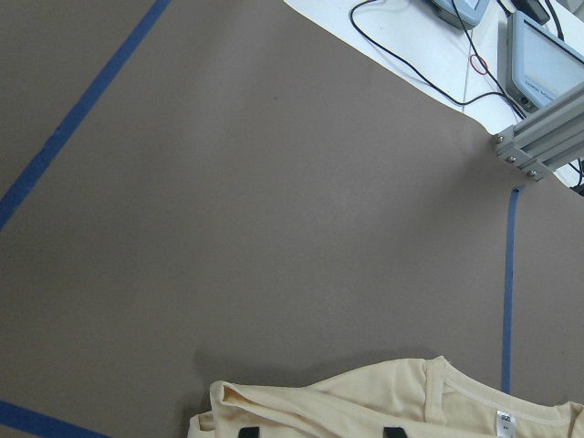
> Find the distance between pixel (317, 97) and pixel (75, 393).
[A] 301 millimetres
[B] 85 millimetres
[C] 45 millimetres
[D] 160 millimetres
A
> Find the distance between pixel (245, 151) and pixel (380, 119).
[A] 72 millimetres
[B] 34 millimetres
[C] 156 millimetres
C
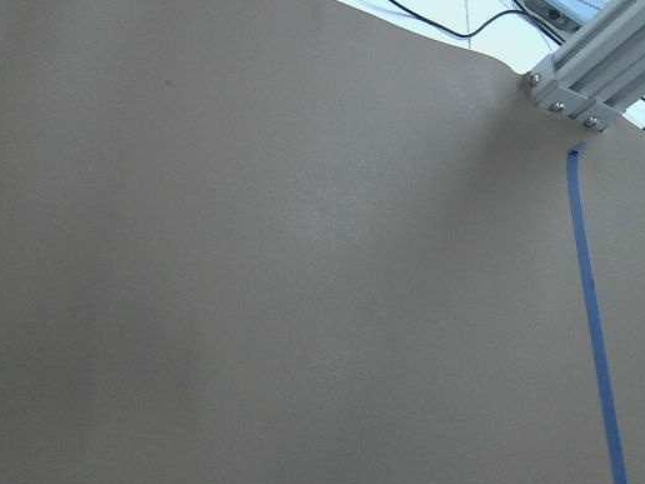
> Find the distance between pixel (108, 78) and pixel (455, 126).
[A] 218 millimetres
[B] 71 millimetres
[C] 125 millimetres
A
> Find the distance between pixel (140, 206) and pixel (534, 324).
[A] 150 millimetres
[B] 228 millimetres
B
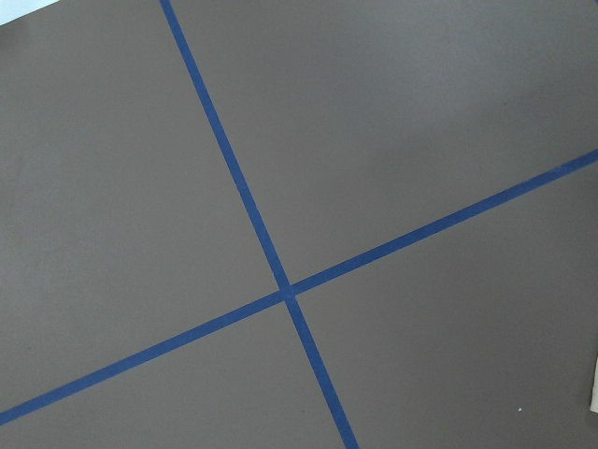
> Find the distance between pixel (184, 236) and pixel (390, 71).
[A] 177 millimetres
[B] 255 millimetres
B
> Find the distance between pixel (397, 354) and pixel (246, 169).
[A] 125 millimetres
[B] 364 millimetres
[C] 213 millimetres
C
